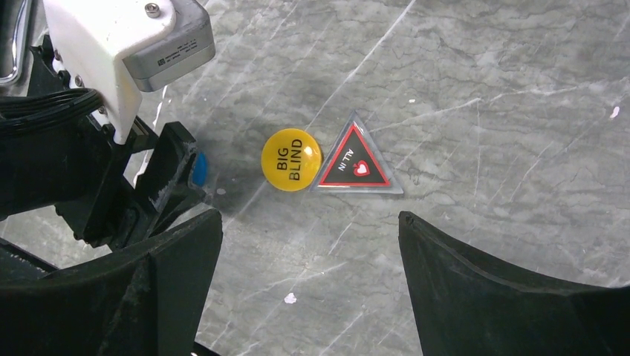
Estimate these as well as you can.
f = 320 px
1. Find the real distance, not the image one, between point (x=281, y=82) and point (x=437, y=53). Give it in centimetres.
12.3 centimetres
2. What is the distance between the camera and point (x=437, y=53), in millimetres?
235 millimetres or so.
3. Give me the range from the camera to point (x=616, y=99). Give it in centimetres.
Maybe 20.9 centimetres.
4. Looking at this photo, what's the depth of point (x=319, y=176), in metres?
Point (x=319, y=176) sits about 0.254 metres away.
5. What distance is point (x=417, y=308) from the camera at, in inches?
The camera is 4.7 inches from point (x=417, y=308).
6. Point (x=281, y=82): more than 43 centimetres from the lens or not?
No
